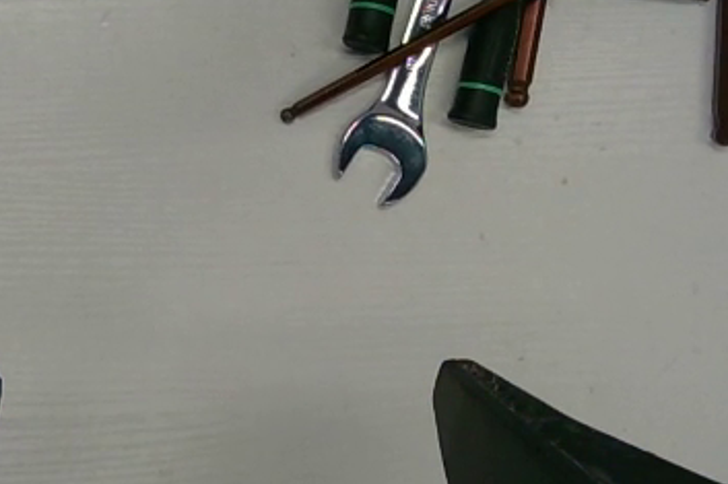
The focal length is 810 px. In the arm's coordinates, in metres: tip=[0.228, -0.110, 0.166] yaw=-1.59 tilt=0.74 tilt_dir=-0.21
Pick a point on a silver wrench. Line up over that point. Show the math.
Silver wrench: pixel (388, 130)
Spot straight below the gripper: (162, 265)
Gap right in the picture ≈ 0.083 m
Gap up in the picture ≈ 0.050 m
Picture right, in the arm's axes = (cos(yaw), sin(yaw)) = (cos(-1.59), sin(-1.59)) = (-0.019, -1.000)
Picture up, in the arm's axes = (-sin(yaw), cos(yaw)) = (1.000, -0.019)
Move = gap right × picture right + gap up × picture up = 0.083 × (-0.019, -1.000) + 0.050 × (1.000, -0.019) = (0.048, -0.084) m
Goal = tip + move = (0.228, -0.110) + (0.048, -0.084) = (0.276, -0.194) m
Distance to move = √(0.048² + (-0.084)²) = 0.097 m
Lined up before the move (within 0.02 m)? 0.097 ≥ 0.02, so no
